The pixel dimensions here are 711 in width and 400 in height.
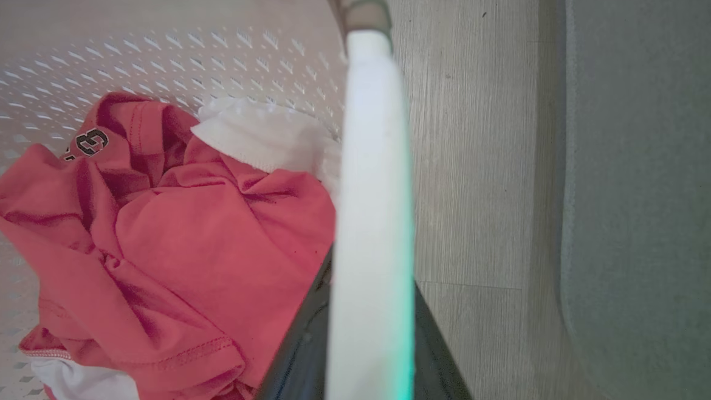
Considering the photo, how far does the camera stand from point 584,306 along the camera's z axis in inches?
8.14

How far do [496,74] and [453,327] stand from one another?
13.31 inches

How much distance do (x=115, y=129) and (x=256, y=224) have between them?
0.364 ft

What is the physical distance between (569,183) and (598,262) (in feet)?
0.212

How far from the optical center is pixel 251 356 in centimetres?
16.0

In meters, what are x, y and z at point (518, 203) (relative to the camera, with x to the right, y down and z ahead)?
(0.205, 0.004, 0.374)

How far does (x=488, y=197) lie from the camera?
1.253 feet

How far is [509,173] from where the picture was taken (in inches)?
15.01

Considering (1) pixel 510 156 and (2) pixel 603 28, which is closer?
(2) pixel 603 28

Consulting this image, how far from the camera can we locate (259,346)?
15.9 cm

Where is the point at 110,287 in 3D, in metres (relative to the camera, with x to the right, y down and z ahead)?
(-0.123, 0.044, 0.150)

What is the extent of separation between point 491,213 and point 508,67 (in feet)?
0.663

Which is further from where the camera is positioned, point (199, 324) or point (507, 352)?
point (507, 352)

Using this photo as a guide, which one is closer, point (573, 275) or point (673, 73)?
point (673, 73)

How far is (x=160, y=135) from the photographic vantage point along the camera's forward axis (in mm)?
180

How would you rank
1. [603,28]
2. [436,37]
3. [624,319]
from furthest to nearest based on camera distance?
1. [436,37]
2. [603,28]
3. [624,319]

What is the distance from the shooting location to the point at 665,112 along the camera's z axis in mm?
150

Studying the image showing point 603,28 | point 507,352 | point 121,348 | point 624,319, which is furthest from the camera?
point 507,352

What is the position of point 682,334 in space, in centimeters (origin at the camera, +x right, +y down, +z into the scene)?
(16.0, 6.6, 13.7)

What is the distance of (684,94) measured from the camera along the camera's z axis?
0.460 ft

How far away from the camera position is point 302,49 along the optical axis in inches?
5.44

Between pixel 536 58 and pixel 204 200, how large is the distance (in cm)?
44.0
